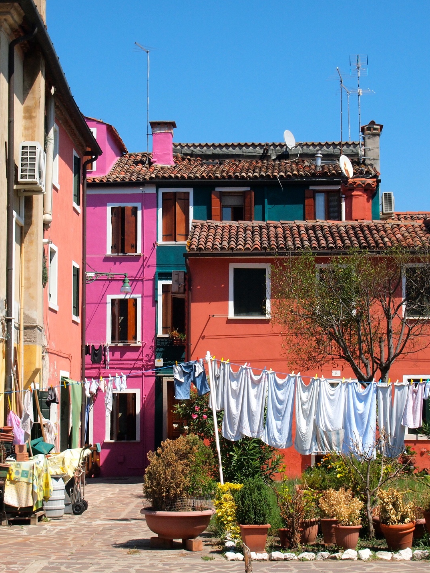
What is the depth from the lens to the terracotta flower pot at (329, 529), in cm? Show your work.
Edges: (328, 518), (328, 544)
Real size parallel to the image plane ≈ 36.8 cm
Apparent size = 544 − 518 = 26 px
Focal length ≈ 830 px
Depth = focal length × real size ÷ apparent size = 830 × 36.8 ÷ 26 = 1174.8 cm
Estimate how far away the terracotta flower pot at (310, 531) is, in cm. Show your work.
Edges: (309, 519), (309, 544)
Real size parallel to the image plane ≈ 36.7 cm
Apparent size = 544 − 519 = 25 px
Depth = focal length × real size ÷ apparent size = 830 × 36.7 ÷ 25 = 1218.4 cm
